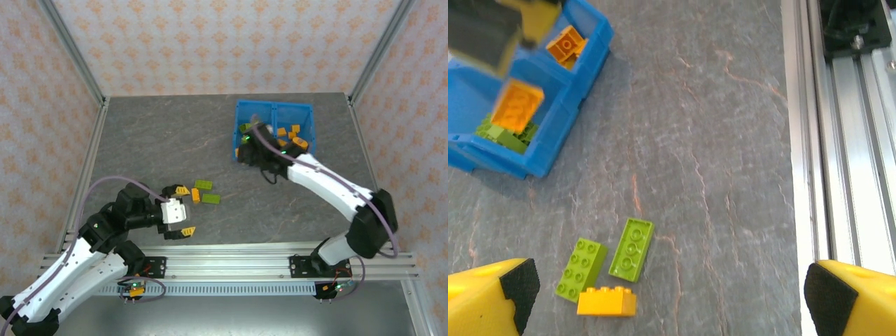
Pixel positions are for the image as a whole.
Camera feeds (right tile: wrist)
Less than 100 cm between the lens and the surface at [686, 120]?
Yes.
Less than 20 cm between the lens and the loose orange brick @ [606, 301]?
No.
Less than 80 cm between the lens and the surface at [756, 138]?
Yes.
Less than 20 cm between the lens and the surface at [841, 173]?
No.
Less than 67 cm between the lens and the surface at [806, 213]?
Yes.
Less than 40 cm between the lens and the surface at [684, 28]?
No.
